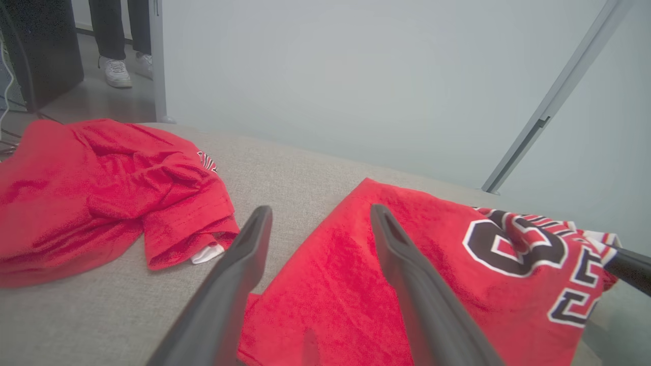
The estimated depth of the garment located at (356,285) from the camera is 7.2 inches.
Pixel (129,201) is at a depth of 7.1 inches.
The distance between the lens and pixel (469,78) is 24.4 inches.
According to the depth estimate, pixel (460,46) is 22.8 inches from the camera.
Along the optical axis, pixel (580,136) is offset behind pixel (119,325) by 22.7 inches.
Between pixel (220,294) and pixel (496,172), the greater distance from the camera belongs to pixel (496,172).
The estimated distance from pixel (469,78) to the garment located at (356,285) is 25.2 inches.
